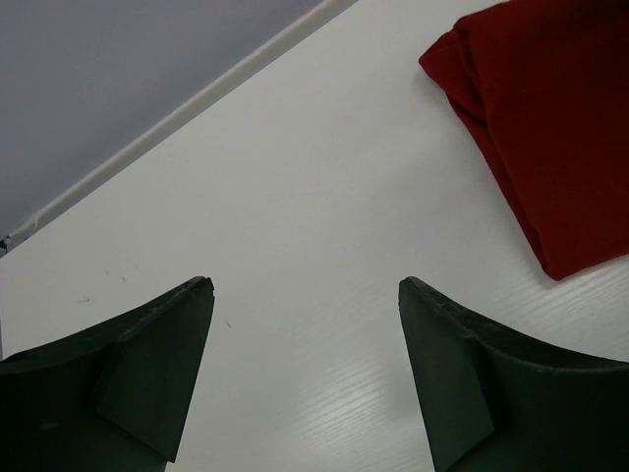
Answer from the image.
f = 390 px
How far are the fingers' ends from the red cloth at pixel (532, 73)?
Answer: 279 mm.
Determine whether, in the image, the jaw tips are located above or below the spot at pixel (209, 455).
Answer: Above.
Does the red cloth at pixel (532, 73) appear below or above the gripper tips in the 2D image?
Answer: Above.
